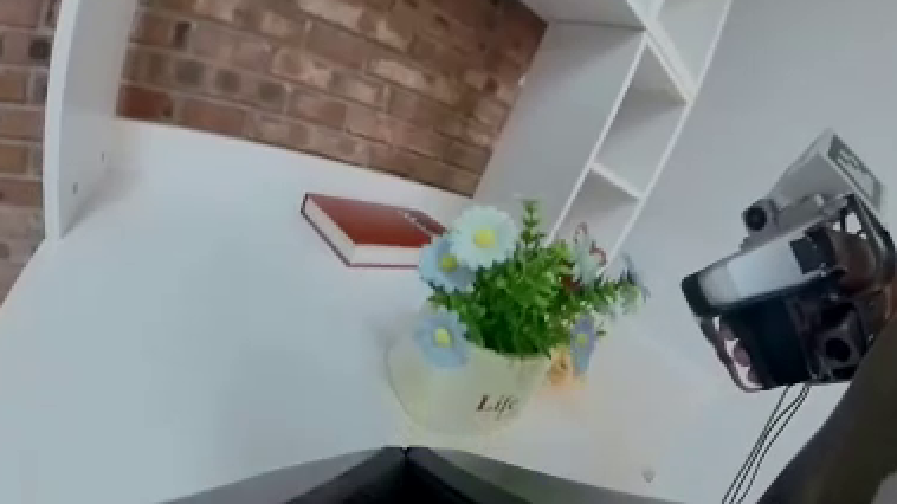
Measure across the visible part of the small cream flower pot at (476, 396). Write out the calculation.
Real size ≈ 11.7 cm
Opposite edges: (389, 375), (529, 401)
Size in pixels = √((529 - 389)² + (401 - 375)²) = 142 px
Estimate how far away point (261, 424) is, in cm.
21.5
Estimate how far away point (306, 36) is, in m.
0.545
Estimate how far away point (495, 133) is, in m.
0.839
